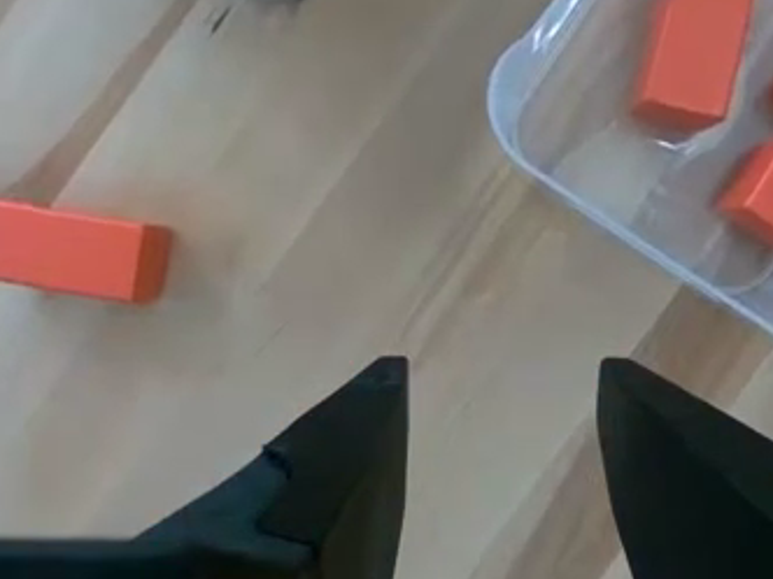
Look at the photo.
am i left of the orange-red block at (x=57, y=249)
nope

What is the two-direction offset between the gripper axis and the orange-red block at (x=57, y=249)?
left by 15.2 centimeters; down by 3.2 centimeters

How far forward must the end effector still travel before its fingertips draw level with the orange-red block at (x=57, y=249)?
16.0 centimeters

